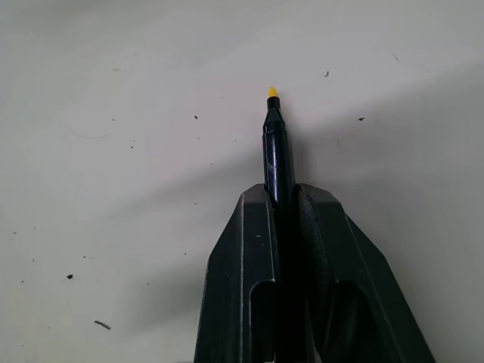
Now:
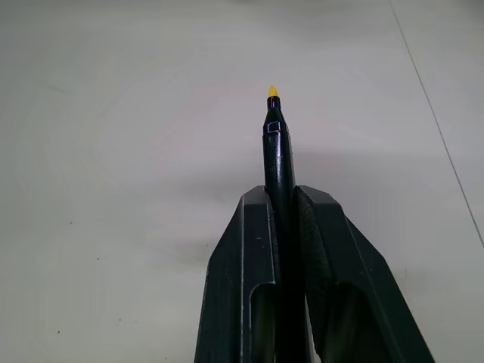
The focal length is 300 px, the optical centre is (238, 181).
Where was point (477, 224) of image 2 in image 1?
out of view
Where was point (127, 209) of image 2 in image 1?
[22, 120]
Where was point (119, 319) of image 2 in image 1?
[31, 229]
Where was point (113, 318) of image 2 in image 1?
[24, 231]
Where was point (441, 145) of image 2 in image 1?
out of view
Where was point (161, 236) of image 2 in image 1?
[68, 130]
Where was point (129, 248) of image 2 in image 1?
[32, 155]
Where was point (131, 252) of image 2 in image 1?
[36, 158]
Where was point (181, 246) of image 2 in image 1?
[95, 130]
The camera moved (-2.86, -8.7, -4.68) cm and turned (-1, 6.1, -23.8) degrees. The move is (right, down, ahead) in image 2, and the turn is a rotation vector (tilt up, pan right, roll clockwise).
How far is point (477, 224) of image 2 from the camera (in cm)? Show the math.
Match in image 1: out of view, so can't triangulate
Depth ≈ 22.6 cm
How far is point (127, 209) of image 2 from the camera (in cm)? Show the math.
Match in image 1: (22, 120)
Lens distortion: small
With the camera's turn undone = (22, 120) rotated by (1, -6.1, 23.8) degrees = (18, 13)
Shift in y = 13 - 209 = -196 px
Pixels from centre = 13 - 181 = -168 px
Depth = (focal length · move down - pixels from centre · move ahead) / shift = (300 · (-8.7) - (-168) · (-4.68)) / (-196) = (-2610 - 786.24) / (-196) = -3396.24 / (-196) = 17.3 cm
